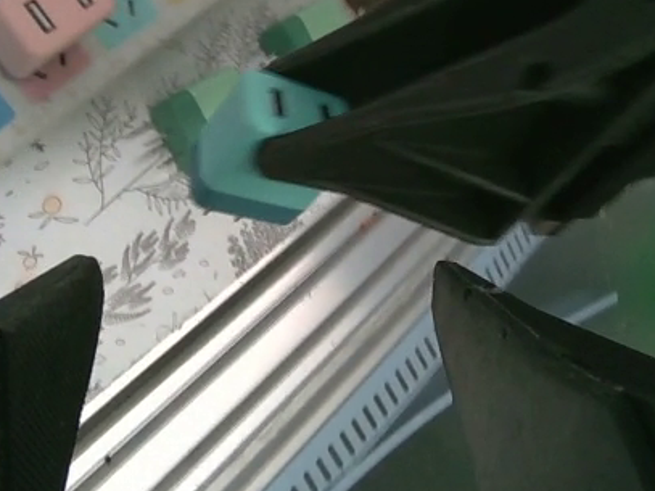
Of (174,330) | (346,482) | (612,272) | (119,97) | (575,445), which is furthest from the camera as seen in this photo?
(612,272)

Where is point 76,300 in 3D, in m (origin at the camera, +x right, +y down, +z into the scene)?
(-0.052, 0.011, 0.127)

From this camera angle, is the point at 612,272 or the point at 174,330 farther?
the point at 612,272

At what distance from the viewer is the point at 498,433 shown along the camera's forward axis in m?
0.112

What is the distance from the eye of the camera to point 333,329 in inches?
15.40

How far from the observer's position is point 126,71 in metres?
0.304

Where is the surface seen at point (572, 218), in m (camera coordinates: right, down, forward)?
(0.073, -0.009, 0.198)

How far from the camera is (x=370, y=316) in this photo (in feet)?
1.344

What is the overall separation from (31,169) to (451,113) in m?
0.201

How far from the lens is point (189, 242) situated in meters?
0.328

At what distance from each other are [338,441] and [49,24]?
0.288m

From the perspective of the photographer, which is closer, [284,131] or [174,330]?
[284,131]

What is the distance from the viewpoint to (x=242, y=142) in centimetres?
18.7

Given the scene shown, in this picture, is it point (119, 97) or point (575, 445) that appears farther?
point (119, 97)

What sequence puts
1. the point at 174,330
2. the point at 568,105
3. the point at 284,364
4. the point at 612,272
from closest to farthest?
the point at 568,105 → the point at 174,330 → the point at 284,364 → the point at 612,272

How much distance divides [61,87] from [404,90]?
0.160 metres

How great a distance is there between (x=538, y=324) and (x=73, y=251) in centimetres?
24.1

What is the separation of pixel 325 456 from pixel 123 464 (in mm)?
126

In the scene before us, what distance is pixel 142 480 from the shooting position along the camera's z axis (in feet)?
1.037

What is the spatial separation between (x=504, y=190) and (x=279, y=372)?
21.1 cm

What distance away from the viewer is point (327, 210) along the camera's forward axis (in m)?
0.388

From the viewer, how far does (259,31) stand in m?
0.354

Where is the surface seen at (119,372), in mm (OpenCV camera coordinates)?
(-102, 63, 307)
